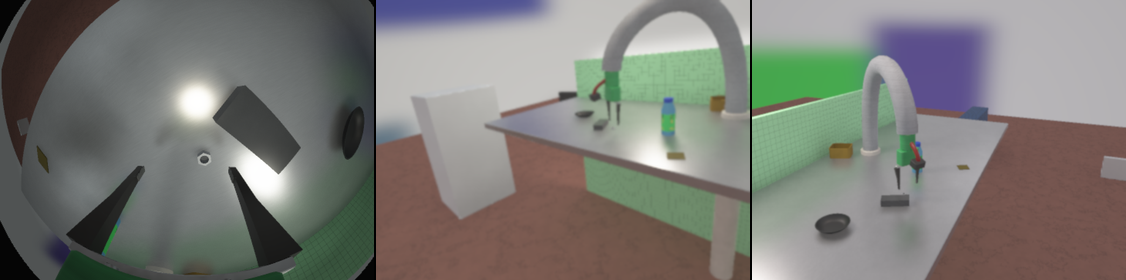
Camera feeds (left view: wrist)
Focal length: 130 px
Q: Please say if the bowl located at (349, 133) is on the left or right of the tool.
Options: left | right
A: right
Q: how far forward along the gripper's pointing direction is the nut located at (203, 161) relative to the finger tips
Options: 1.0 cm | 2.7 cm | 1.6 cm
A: 2.7 cm
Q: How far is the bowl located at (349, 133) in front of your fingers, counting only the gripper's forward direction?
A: 2.9 cm
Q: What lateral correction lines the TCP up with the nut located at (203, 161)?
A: 1.6 cm right
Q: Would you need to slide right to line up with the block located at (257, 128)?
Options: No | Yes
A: Yes
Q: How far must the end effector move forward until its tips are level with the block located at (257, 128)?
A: 0.9 cm
